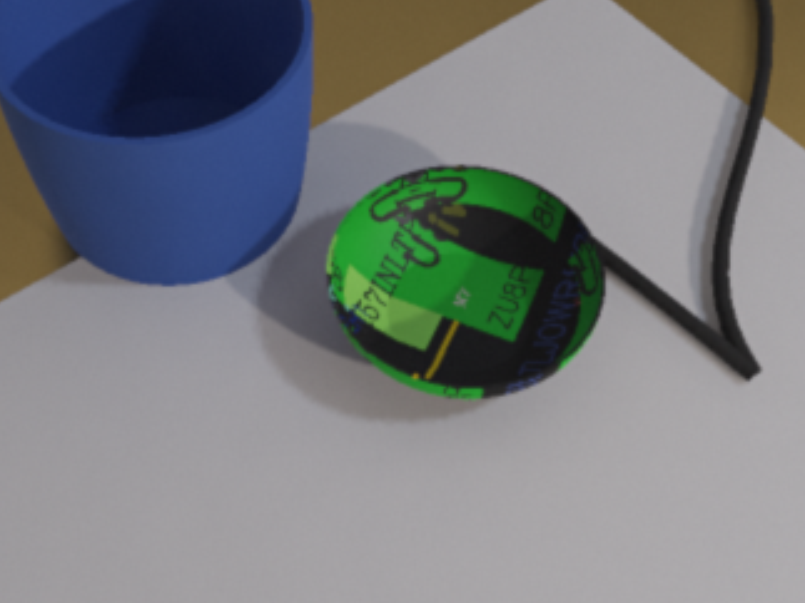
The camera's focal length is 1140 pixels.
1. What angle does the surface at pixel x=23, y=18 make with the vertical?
1 deg.
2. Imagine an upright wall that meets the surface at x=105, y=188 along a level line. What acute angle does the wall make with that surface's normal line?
88 deg.
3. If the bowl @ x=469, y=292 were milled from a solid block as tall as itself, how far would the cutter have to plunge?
0.03 meters.
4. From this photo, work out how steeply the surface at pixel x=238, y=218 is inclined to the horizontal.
85 deg.
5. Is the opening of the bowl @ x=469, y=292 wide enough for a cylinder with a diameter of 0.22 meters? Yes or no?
No.
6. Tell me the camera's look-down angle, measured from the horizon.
54 deg.
